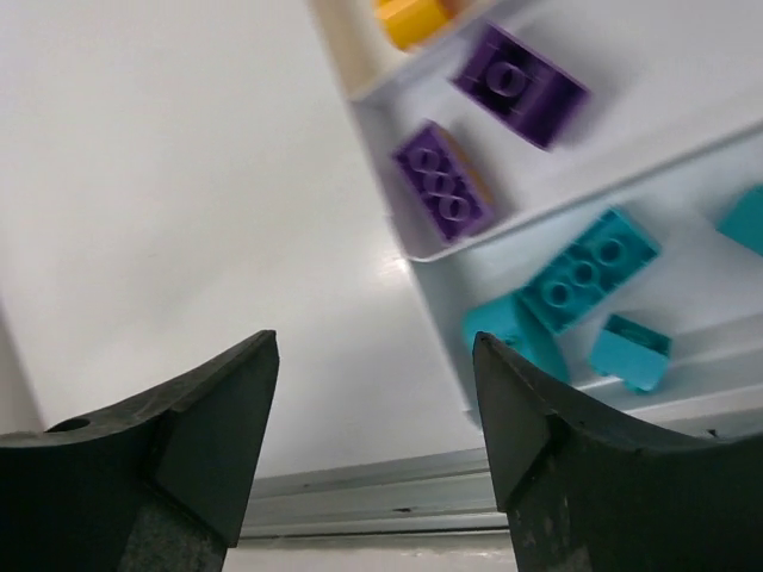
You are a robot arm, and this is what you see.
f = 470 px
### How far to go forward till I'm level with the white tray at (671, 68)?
around 129 mm

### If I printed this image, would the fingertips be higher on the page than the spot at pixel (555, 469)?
yes

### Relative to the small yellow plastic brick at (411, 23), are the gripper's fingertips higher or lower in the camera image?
lower

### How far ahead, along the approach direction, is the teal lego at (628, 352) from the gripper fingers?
around 33 mm

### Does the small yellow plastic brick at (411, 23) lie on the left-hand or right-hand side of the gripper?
right

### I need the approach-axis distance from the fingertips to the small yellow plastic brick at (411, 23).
around 174 mm

